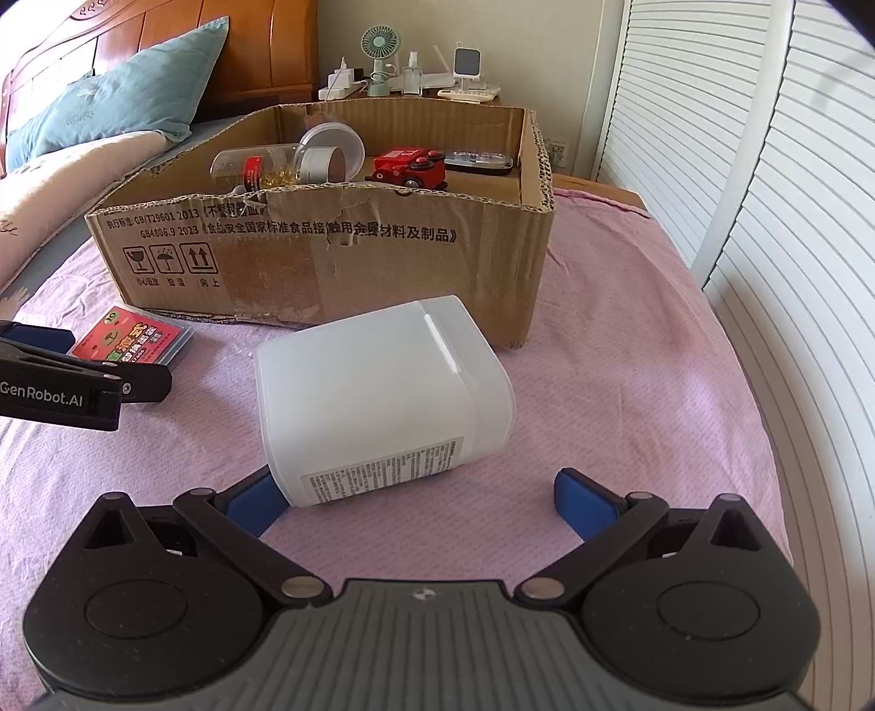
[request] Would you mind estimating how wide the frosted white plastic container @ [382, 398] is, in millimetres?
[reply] 81 millimetres
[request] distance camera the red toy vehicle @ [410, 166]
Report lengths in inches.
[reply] 10.0 inches
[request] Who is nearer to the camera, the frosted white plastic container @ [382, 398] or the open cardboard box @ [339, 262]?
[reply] the frosted white plastic container
